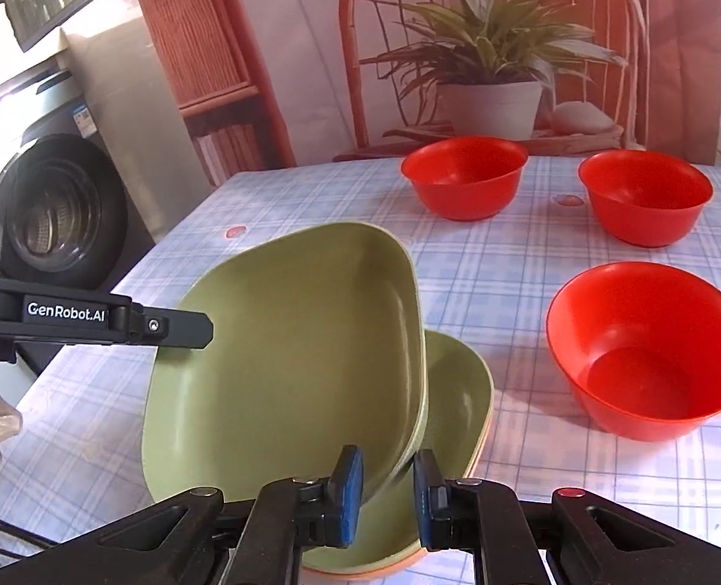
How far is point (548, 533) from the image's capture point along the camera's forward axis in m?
0.07

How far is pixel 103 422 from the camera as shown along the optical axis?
1.084ft

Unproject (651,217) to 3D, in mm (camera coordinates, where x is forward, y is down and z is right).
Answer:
(295, -62, 211)

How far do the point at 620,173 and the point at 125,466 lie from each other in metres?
0.47

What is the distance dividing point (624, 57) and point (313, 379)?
0.58 m

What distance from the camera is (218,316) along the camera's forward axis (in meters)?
0.22

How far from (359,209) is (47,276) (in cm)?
108.2

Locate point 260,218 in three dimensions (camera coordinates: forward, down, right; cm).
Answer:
(53.9, -8.8, -11.7)

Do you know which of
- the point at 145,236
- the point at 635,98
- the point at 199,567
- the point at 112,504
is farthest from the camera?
the point at 145,236

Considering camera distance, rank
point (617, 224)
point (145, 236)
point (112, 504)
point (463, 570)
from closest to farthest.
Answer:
point (463, 570) < point (112, 504) < point (617, 224) < point (145, 236)

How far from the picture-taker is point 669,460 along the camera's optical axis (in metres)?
0.20

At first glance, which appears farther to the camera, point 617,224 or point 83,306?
point 617,224

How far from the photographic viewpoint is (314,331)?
0.667 feet

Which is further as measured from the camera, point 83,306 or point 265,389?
point 265,389

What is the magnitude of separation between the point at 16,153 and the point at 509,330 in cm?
133.5

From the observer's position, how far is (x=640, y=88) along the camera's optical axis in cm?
50.9

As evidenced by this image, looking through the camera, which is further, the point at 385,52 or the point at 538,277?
the point at 385,52

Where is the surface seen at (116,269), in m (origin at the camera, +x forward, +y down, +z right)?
(1.347, -0.090, -0.772)

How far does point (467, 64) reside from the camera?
22.52 inches

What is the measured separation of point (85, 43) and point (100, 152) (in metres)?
0.37

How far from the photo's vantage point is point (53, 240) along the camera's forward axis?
4.028ft

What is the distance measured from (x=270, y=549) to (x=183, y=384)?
0.16 metres

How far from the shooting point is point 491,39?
53.9 centimetres
